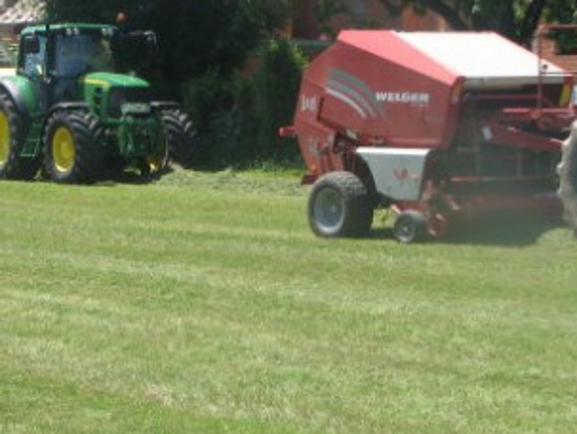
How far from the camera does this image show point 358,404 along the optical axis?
739 cm

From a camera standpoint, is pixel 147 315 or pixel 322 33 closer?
pixel 147 315

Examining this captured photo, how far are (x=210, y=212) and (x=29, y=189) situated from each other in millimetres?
5617

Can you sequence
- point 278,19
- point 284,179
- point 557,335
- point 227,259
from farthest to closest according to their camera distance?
point 278,19, point 284,179, point 227,259, point 557,335

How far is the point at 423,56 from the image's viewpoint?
50.5 ft

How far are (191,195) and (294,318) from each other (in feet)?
40.2

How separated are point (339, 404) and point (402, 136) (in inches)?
326

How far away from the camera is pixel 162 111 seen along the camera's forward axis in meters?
26.3

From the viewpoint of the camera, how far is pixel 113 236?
50.6 feet

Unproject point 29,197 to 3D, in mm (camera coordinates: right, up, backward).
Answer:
(-3660, 280, -21890)

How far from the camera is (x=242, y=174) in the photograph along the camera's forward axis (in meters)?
26.2

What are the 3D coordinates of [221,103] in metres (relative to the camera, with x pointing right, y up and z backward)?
(-1.33, 2.26, -30.99)

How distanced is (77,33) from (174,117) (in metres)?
2.23

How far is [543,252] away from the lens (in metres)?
14.1

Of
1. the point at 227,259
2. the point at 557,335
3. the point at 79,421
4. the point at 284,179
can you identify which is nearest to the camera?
the point at 79,421

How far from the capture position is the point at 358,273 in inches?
489

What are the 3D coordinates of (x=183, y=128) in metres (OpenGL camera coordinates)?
(-1.74, 1.47, -25.79)

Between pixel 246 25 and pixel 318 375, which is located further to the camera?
pixel 246 25

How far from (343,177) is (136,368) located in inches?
299

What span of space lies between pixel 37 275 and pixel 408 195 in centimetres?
439

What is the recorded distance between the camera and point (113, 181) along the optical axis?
25412 mm

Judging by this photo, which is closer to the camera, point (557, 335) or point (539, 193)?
point (557, 335)

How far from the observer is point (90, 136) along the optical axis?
80.3 feet
